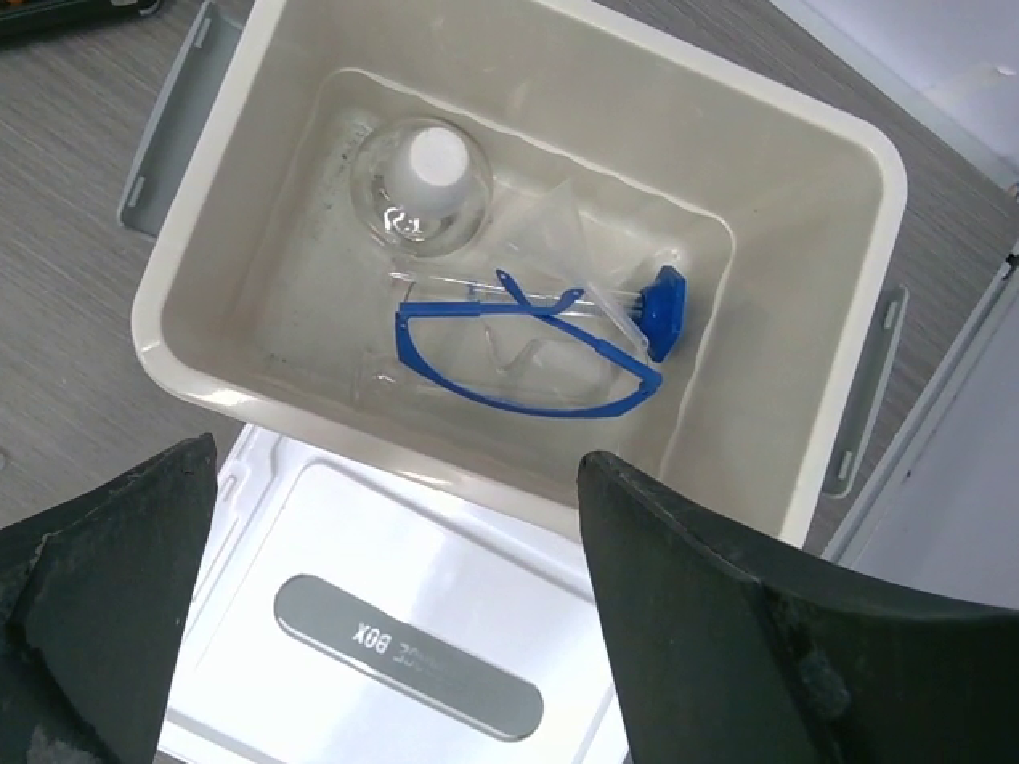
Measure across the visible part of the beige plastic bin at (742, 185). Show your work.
Actual span ≈ 28.8 cm
Opposite edges: (201, 133), (854, 366)
Apparent span = √((854 − 201)² + (366 − 133)²) = 693 px
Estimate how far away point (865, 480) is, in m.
0.463
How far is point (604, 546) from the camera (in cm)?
12.8
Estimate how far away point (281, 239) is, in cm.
41.1
